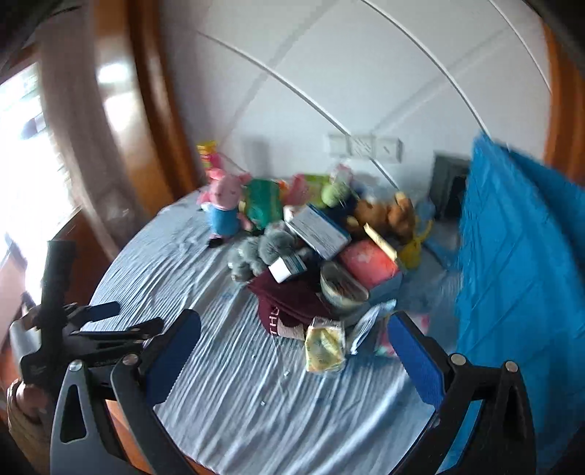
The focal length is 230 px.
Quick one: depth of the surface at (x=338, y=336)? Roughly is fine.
Maybe 0.31 m.
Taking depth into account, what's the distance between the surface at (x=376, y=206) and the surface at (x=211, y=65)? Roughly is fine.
They're about 0.81 m apart.
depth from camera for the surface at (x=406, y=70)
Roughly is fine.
Close to 0.47 m.
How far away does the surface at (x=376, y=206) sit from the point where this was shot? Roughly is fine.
Roughly 0.50 m.
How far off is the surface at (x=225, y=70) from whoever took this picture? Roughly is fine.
The depth is 0.63 m.
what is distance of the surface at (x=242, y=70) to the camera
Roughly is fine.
The surface at (x=242, y=70) sits about 0.62 m away.
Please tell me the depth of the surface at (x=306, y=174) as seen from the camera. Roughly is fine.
It's 0.60 m away.
